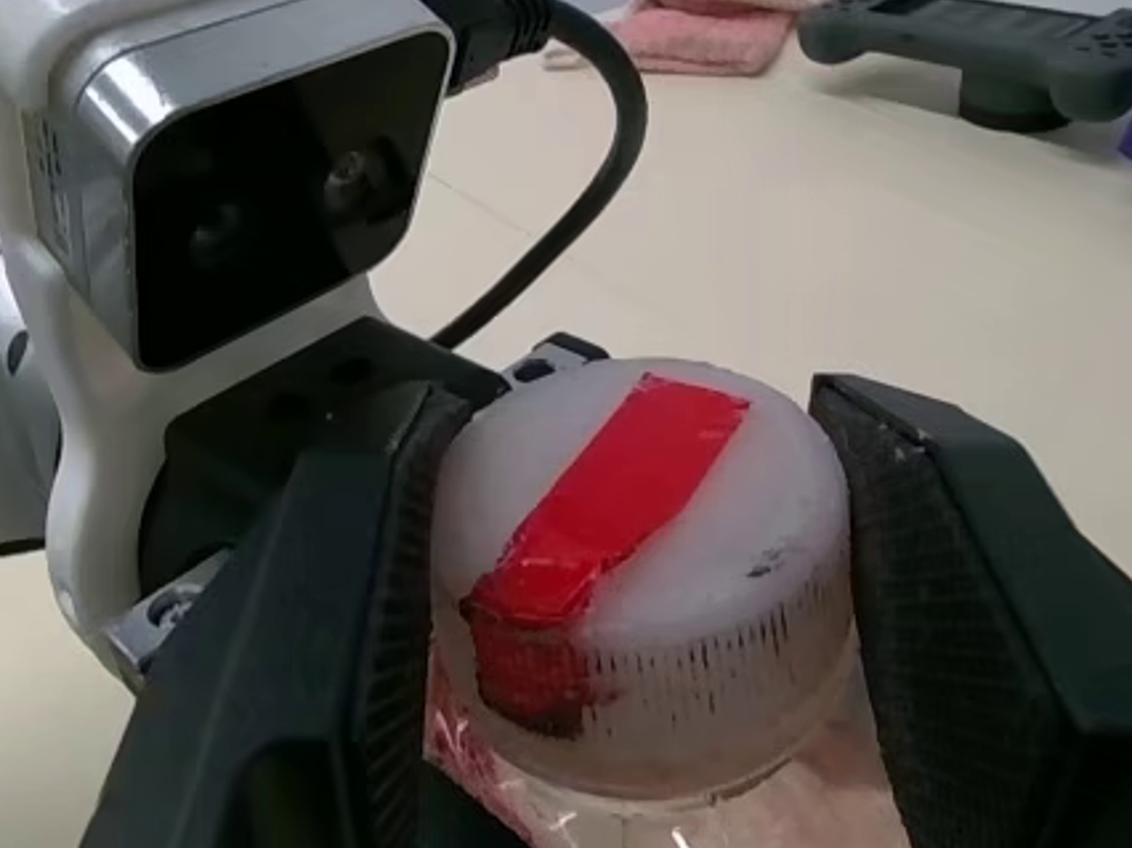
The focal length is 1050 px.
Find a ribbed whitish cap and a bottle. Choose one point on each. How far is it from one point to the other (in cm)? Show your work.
Ribbed whitish cap: pixel (639, 540), depth ≈ 8.4 cm
Bottle: pixel (652, 700), depth ≈ 8.0 cm
Offset across the image ≈ 1.1 cm
Depth offset = 8.4 - 8.0 = 0.4 cm
Straight-line distance = √(offset across the image² + depth offset²) = √(1.1² + 0.4²) = 1.2 cm
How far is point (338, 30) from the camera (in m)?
0.11
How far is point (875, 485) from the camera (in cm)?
8.5
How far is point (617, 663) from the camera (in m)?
0.08
